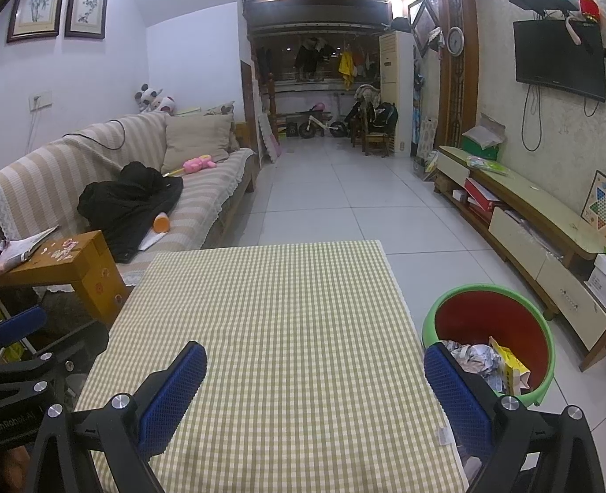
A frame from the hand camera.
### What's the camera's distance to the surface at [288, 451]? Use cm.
24.2cm.

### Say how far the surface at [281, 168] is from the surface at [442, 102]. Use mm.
1872mm.

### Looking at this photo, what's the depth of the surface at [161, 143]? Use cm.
158.2cm.

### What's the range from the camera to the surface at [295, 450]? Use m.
0.243m.

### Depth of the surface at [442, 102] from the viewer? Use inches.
88.4in.

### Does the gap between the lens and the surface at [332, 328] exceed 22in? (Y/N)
N.

